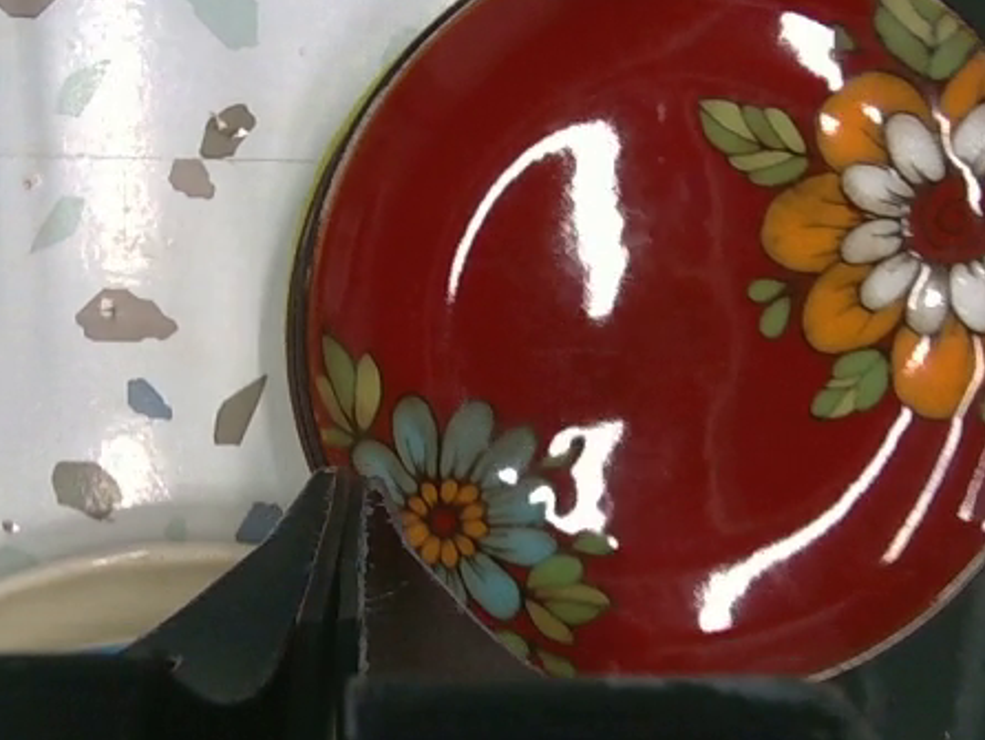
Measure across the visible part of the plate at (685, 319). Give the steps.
True span ~ 15.6 cm
Edge pixels: (423, 38), (979, 563)
Apparent span = sqrt((979 - 423)**2 + (563 - 38)**2) = 765 px
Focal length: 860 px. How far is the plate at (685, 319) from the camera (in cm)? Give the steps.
Distance = focal length * true span / apparent span = 860 * 15.6 / 765 = 17.5 cm
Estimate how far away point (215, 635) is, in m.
0.080
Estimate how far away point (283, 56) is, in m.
0.184
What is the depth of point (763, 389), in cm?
18.7
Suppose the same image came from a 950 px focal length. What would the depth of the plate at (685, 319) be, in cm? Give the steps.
Distance = focal length * true span / apparent span = 950 * 15.6 / 765 = 19.4 cm
